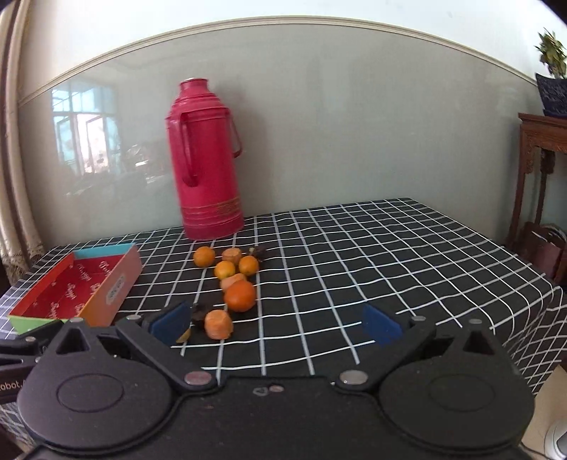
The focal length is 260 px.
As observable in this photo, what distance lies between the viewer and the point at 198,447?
3.5 centimetres

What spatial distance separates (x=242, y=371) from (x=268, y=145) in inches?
21.48

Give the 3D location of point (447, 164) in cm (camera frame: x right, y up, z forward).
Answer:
(55.4, 24.8, 69.7)

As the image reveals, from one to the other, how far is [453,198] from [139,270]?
3.042 feet

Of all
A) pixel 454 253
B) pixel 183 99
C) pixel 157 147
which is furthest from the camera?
pixel 157 147

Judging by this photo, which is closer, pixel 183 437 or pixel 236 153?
pixel 183 437

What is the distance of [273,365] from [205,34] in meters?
0.73

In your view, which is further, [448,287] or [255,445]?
[448,287]

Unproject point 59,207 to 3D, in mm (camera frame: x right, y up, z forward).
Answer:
(-679, 104, 610)

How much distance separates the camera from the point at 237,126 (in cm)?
60.9

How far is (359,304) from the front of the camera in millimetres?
312

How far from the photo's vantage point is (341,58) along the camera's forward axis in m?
0.56

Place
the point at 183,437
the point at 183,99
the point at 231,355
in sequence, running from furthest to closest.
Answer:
the point at 183,99 > the point at 231,355 > the point at 183,437

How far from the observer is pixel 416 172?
69.8cm

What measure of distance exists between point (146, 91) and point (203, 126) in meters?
0.27

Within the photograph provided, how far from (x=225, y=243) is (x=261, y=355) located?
0.31m

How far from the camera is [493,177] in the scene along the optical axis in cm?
73.0

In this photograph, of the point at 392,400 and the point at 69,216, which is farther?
the point at 69,216

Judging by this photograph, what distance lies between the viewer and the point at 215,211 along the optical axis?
54.2 cm

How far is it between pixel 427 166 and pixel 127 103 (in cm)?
88.4

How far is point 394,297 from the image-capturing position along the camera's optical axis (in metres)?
0.31

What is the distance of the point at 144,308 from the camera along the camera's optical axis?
0.34 m

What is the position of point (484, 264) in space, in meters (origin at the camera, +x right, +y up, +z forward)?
(0.344, -0.039, 0.336)
